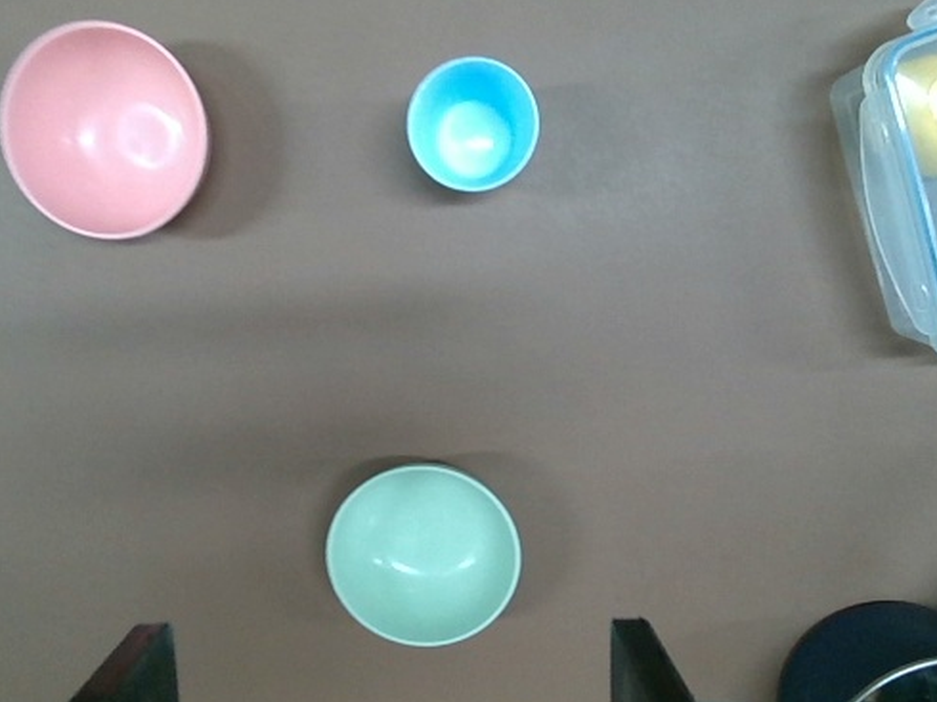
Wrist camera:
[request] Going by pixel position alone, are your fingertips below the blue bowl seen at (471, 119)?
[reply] yes
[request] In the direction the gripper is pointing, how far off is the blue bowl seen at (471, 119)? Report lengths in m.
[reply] approx. 0.360 metres
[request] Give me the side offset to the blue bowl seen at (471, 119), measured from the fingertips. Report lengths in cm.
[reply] right by 3.2 centimetres
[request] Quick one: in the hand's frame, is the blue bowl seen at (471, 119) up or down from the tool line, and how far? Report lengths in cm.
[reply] up by 18.3 centimetres
